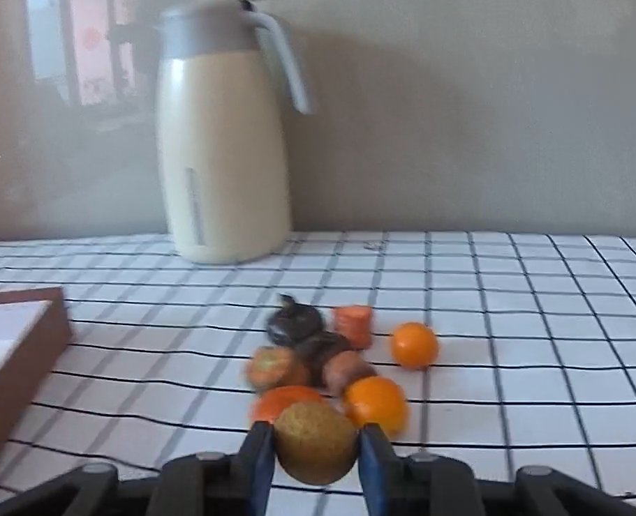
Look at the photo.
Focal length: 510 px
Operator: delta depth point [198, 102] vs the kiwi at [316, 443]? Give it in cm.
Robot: 36.8 cm
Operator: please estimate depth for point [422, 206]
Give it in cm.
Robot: 61.3 cm
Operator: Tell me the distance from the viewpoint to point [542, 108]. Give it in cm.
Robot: 54.5 cm
